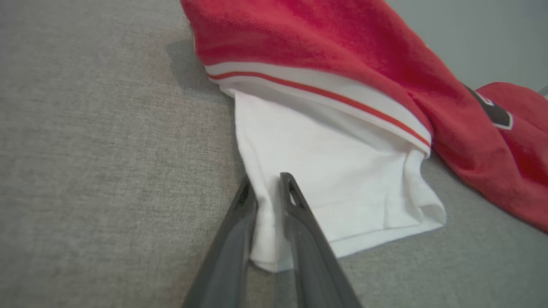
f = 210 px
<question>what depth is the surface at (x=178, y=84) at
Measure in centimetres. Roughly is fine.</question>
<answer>Depth: 12 centimetres.</answer>
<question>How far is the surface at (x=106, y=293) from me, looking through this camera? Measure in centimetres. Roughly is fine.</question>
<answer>Around 6 centimetres.</answer>
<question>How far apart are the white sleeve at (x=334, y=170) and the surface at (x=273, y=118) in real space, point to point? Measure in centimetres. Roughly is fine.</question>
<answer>It comes to 4 centimetres.</answer>
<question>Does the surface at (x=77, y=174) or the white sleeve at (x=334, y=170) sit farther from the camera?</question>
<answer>Probably the white sleeve at (x=334, y=170).</answer>
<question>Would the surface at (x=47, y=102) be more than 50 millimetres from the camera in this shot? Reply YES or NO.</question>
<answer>YES</answer>
